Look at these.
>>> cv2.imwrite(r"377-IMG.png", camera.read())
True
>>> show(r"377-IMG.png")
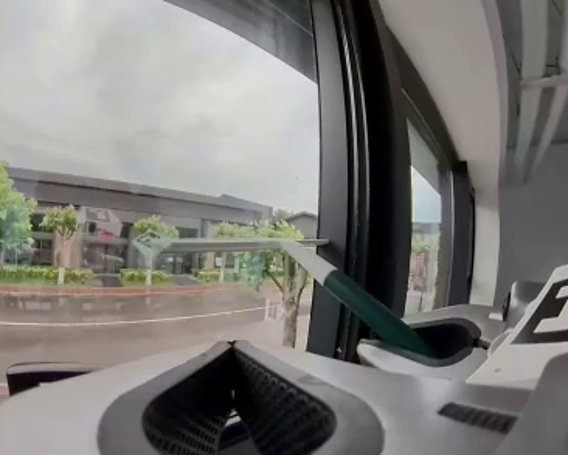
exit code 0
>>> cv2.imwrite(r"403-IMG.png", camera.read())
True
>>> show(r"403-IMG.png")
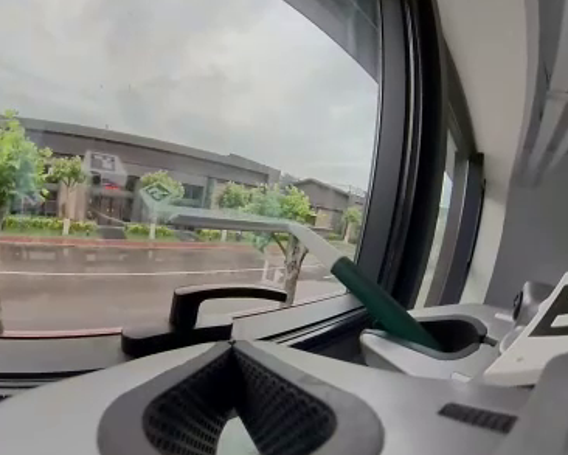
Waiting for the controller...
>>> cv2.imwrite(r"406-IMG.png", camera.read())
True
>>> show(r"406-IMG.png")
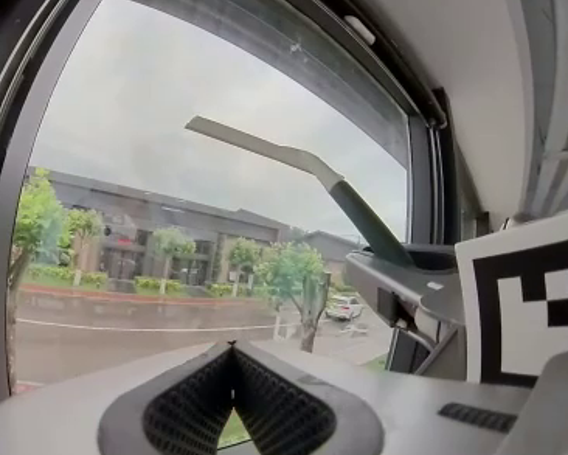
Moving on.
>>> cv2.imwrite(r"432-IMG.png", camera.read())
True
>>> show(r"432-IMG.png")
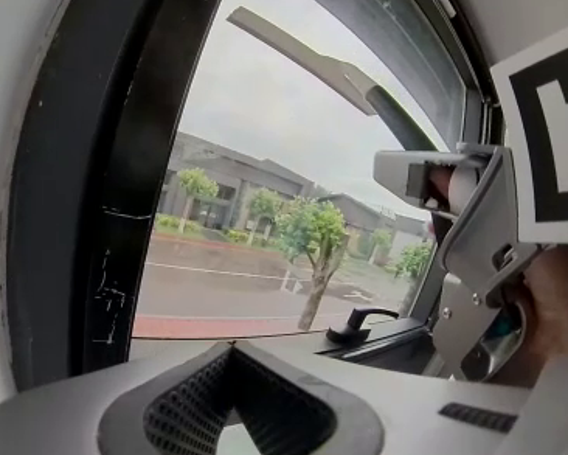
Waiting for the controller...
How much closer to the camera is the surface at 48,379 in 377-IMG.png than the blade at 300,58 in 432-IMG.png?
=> 12.5 cm
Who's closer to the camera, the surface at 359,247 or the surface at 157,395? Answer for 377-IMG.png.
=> the surface at 157,395
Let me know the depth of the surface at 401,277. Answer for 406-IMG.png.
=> about 14.3 cm
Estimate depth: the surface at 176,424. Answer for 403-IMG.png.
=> about 5.8 cm
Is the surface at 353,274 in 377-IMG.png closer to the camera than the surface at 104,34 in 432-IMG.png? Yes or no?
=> no
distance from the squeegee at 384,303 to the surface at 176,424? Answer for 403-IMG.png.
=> about 17.2 cm
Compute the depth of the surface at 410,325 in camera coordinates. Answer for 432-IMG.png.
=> about 62.2 cm
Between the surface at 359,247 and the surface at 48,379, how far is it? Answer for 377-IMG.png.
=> about 38.4 cm
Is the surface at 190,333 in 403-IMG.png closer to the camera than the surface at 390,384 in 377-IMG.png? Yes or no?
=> no
